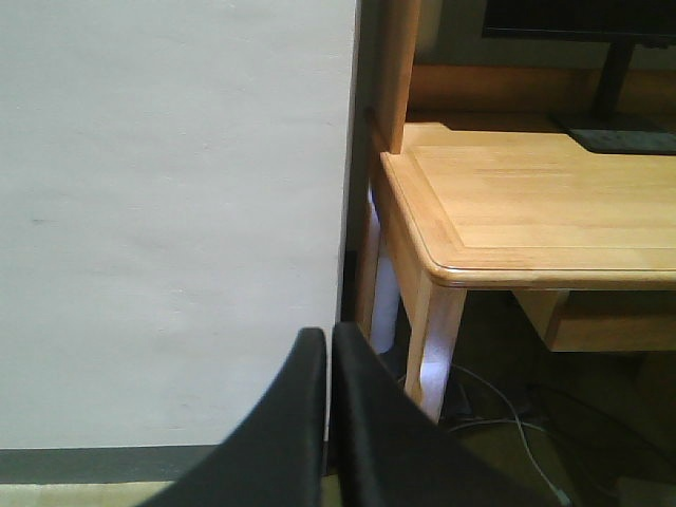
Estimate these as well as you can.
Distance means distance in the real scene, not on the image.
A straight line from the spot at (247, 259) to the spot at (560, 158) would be 49cm long.
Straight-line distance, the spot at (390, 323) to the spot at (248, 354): 46cm.
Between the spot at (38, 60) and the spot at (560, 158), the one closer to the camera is the spot at (38, 60).
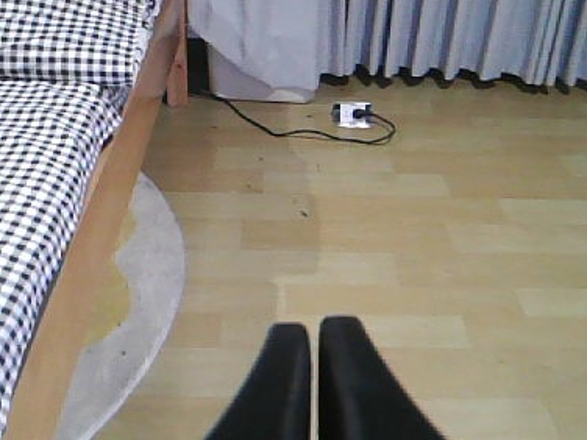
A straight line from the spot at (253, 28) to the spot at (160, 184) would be 59cm long.
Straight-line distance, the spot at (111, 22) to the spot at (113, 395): 65cm.
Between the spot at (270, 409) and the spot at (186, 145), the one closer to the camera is the spot at (270, 409).
